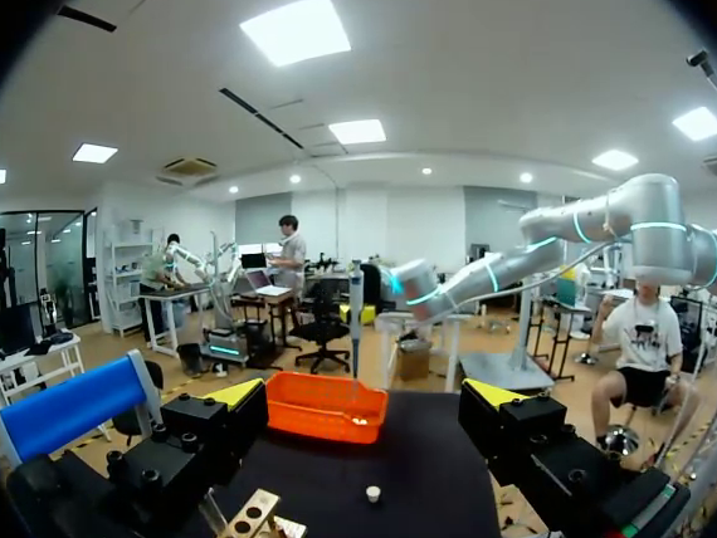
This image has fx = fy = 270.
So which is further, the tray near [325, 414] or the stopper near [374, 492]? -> the tray
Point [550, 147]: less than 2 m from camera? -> nope
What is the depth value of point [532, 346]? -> 278.8 cm
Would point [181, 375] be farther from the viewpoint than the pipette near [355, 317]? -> yep
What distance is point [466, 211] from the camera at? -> 502.5 cm
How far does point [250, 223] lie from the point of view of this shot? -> 601.4 cm
